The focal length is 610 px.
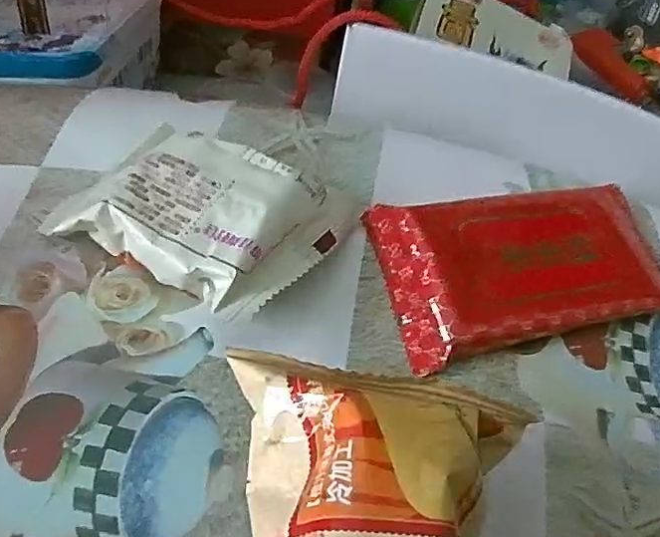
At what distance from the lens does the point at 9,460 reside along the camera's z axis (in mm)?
138

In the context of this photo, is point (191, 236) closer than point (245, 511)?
No

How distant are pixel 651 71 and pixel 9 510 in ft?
1.58

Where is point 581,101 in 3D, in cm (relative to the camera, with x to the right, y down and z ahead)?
(10.9, -8.0, 25.2)

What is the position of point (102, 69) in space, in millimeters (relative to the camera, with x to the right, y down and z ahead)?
(-116, -108, 291)

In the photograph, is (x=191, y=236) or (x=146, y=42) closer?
(x=191, y=236)

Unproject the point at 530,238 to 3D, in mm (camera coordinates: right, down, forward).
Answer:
(67, -12, 200)

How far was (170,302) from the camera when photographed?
7.06 inches

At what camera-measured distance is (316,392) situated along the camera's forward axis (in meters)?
0.11

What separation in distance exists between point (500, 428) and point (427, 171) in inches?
5.29

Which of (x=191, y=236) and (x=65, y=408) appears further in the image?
(x=191, y=236)

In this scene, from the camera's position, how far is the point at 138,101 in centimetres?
23.7

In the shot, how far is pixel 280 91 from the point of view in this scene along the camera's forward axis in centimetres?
38.9

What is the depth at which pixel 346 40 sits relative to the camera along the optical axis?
0.26 meters

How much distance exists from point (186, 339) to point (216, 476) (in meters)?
0.04

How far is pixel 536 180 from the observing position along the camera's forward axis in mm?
241

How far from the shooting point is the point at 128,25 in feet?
1.02

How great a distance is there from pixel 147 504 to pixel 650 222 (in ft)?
0.74

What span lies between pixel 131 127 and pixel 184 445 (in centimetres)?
13.2

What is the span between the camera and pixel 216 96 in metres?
0.38

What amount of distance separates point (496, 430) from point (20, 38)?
0.30 metres

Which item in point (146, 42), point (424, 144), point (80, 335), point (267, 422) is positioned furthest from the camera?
point (146, 42)

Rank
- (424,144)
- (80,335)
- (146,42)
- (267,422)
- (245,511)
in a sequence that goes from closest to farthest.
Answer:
(267,422), (245,511), (80,335), (424,144), (146,42)
